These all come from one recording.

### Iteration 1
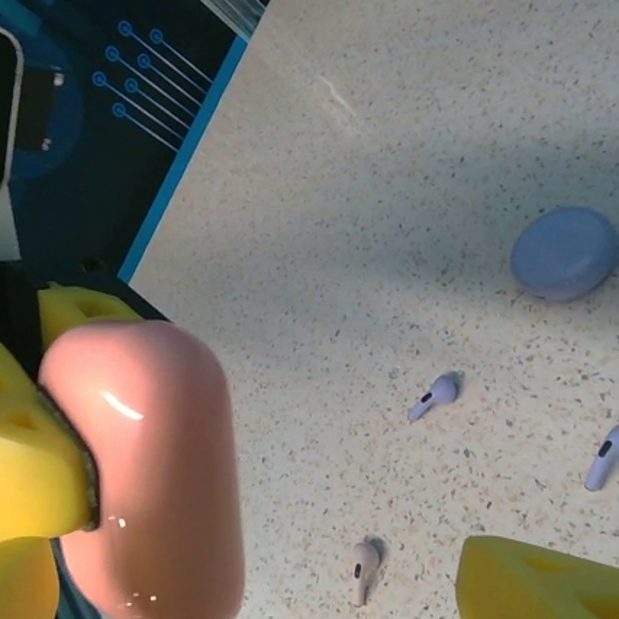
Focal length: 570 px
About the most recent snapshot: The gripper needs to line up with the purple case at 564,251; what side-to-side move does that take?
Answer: right: 15 cm

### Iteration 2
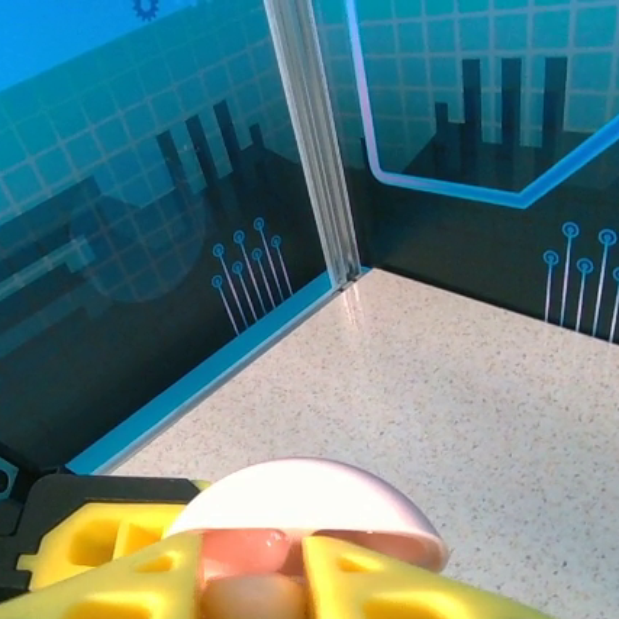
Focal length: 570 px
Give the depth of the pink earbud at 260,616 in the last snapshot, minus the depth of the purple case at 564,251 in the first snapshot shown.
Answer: -19 cm
